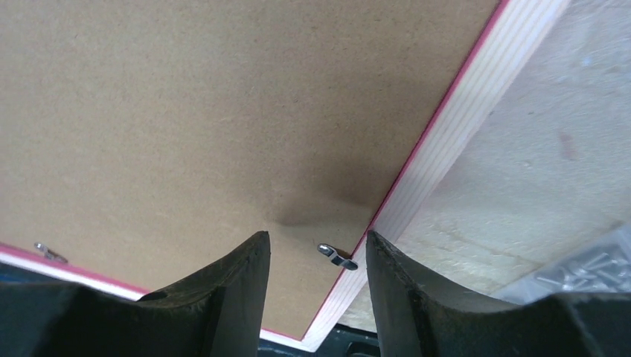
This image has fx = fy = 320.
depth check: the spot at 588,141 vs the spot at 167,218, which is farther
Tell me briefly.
I'd go with the spot at 167,218.
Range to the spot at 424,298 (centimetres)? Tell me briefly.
Close to 7.0 centimetres.
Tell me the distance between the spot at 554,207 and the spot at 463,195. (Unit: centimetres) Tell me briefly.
About 4.1 centimetres.
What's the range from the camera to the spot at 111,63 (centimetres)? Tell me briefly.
The spot at 111,63 sits about 13.0 centimetres away.
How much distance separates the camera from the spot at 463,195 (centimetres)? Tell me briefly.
Roughly 15.1 centimetres from the viewpoint.
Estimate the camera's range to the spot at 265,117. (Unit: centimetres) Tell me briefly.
About 13.4 centimetres.
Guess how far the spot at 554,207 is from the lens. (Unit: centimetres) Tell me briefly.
About 14.6 centimetres.
